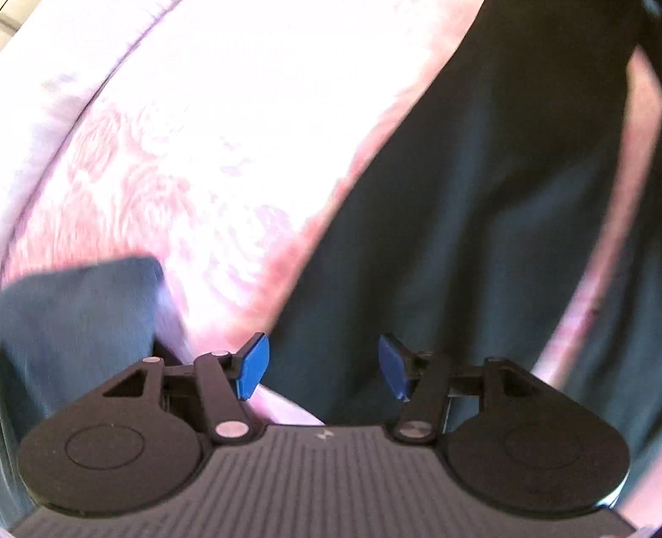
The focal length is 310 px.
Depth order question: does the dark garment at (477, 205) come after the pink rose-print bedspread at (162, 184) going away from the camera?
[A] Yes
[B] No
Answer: [B] No
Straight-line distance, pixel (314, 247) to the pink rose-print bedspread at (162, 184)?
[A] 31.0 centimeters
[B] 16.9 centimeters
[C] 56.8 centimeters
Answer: [B] 16.9 centimeters
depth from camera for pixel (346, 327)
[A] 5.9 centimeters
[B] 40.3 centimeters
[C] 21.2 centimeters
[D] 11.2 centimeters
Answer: [C] 21.2 centimeters
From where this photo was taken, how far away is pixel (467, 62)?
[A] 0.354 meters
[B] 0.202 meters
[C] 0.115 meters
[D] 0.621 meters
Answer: [B] 0.202 meters
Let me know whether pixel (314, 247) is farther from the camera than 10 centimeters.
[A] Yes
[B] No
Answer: [A] Yes
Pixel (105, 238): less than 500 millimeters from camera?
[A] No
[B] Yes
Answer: [B] Yes
